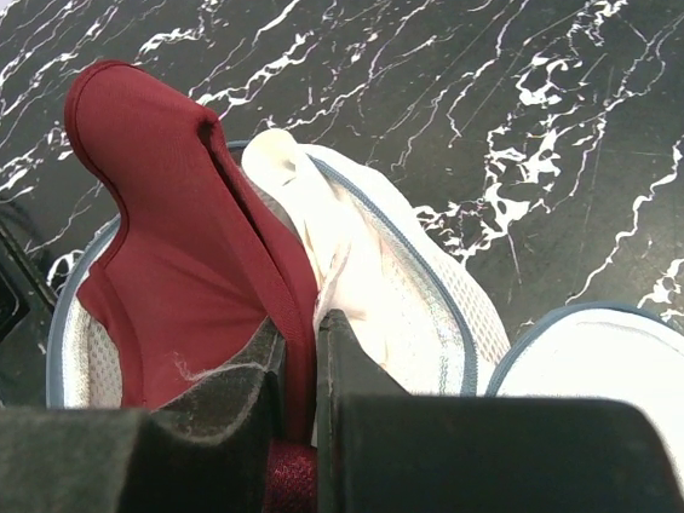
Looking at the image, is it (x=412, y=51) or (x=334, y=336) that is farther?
(x=412, y=51)

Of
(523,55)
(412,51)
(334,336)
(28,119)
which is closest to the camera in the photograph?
(334,336)

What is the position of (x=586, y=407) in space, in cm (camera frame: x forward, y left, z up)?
(3.4, -1.6, -1.0)

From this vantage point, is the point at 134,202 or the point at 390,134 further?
the point at 390,134

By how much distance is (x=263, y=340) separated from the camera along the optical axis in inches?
4.48

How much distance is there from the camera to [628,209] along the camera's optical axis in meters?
0.288

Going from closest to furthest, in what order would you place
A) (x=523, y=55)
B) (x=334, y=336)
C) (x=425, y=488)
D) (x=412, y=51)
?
1. (x=425, y=488)
2. (x=334, y=336)
3. (x=523, y=55)
4. (x=412, y=51)

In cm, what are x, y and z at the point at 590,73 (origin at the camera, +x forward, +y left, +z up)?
(33.0, -15.6, 11.5)

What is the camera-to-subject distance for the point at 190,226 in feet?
0.464

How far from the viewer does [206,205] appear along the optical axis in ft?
0.411

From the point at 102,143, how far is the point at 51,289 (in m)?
0.304

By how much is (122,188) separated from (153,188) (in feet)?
0.051

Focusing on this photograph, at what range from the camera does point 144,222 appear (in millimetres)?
158

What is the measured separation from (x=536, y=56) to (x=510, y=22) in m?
0.038

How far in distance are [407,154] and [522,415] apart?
1.061 ft

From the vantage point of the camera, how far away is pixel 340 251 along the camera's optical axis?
0.456 ft

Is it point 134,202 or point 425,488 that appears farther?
point 134,202

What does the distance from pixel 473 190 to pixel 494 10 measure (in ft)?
0.487

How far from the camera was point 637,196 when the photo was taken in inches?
11.41

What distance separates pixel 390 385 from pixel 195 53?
436 millimetres

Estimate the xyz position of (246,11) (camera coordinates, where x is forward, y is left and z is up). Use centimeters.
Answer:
(45.6, 8.4, 21.4)

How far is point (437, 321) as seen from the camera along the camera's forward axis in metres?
0.152

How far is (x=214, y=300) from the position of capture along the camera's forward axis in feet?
0.532
